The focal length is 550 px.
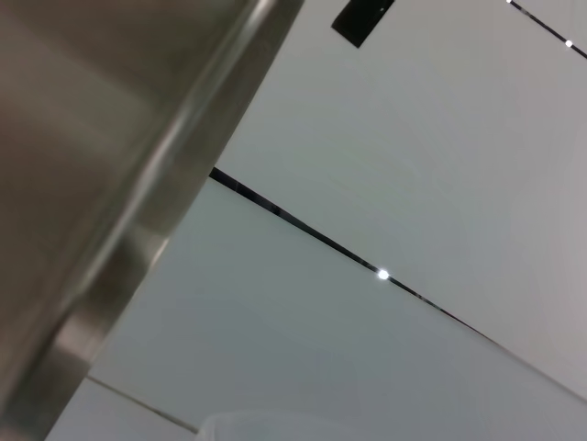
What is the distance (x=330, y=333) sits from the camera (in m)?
0.684

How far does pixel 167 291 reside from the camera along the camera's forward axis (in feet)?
1.963

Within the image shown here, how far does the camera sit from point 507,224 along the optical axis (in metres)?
0.761

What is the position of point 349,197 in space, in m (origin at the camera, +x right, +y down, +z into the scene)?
(0.071, -0.034, 0.781)

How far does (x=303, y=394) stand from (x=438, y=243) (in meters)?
0.313

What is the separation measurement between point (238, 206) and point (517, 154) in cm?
37.6

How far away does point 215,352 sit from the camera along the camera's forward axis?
57.8 cm

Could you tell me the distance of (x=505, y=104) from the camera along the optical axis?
693 millimetres

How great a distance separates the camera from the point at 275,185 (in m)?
0.789

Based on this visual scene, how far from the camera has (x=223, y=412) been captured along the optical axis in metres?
0.537

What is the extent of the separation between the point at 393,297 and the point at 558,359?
262 mm

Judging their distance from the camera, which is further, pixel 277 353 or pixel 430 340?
pixel 430 340

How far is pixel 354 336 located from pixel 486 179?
0.890ft

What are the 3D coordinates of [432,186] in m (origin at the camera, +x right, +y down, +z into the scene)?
(0.180, -0.048, 0.754)

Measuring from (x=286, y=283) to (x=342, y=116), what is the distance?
9.07 inches

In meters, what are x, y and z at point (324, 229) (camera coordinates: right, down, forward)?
(0.036, 0.011, 0.811)

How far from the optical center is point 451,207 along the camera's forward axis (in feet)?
2.504

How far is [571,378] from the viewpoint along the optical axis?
2.668ft

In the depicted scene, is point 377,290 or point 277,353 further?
point 377,290

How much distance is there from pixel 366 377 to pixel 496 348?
243 millimetres
